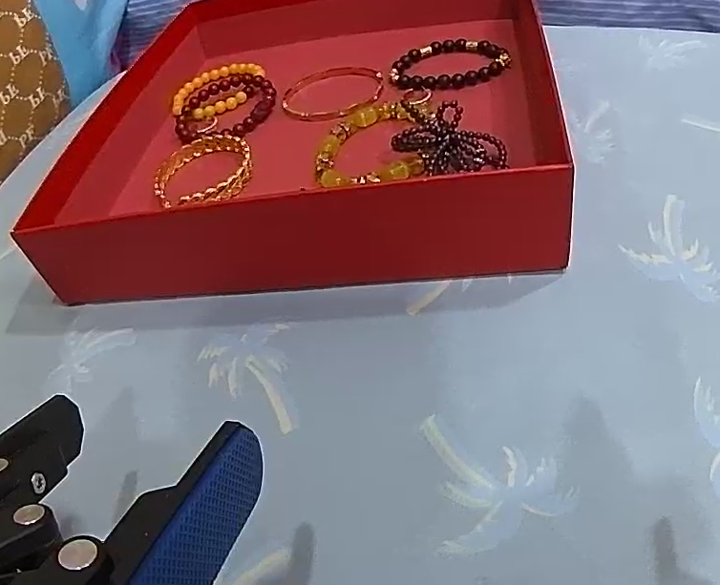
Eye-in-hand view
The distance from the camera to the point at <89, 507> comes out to 19.7 centimeters.
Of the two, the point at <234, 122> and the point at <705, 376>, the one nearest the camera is the point at <705, 376>.
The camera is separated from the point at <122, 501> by 19.6 centimeters.
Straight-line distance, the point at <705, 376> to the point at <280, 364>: 15.1 centimeters.
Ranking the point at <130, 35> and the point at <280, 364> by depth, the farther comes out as the point at <130, 35>.
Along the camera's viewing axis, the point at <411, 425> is 19.0 centimeters out.
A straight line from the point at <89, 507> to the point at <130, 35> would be 46.6 centimeters long.
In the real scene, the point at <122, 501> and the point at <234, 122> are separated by 23.1 centimeters, point to point.
